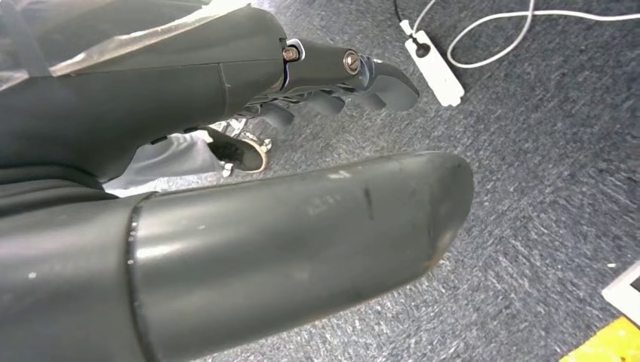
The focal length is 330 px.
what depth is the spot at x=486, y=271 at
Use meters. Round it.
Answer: Approx. 0.52 m
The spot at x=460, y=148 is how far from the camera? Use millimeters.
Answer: Approx. 610 mm
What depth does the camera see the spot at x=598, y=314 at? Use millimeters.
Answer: Approx. 430 mm
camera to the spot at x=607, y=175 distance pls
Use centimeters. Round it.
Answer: Approx. 47 cm
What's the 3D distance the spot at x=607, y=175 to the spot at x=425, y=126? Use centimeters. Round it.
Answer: Approx. 30 cm
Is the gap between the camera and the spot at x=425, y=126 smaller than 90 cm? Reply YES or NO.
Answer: YES
